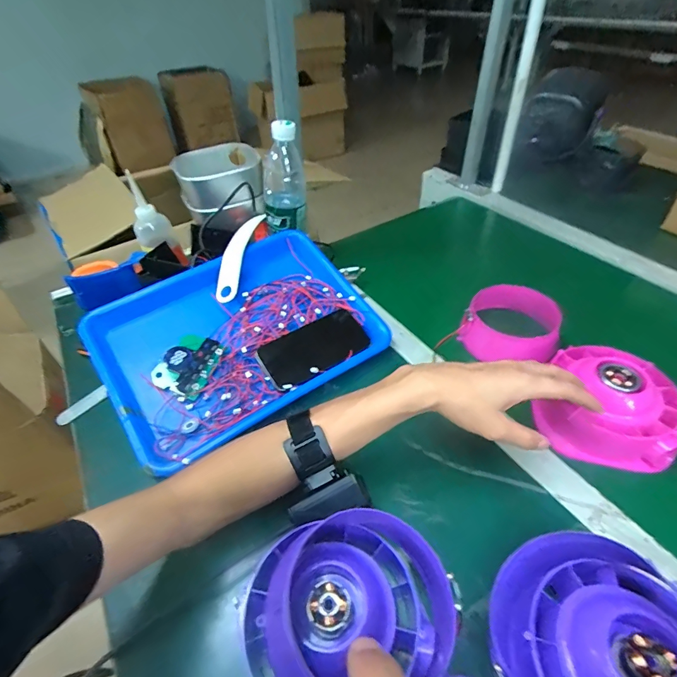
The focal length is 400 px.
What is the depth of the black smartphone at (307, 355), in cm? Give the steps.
Opposite edges: (265, 374), (361, 325)
Actual span across the view ≈ 14.2 cm
Span in pixels = √((361 - 265)² + (374 - 325)²) = 108 px
Depth = focal length × actual span / span in pixels = 400 × 14.2 / 108 = 52.6 cm
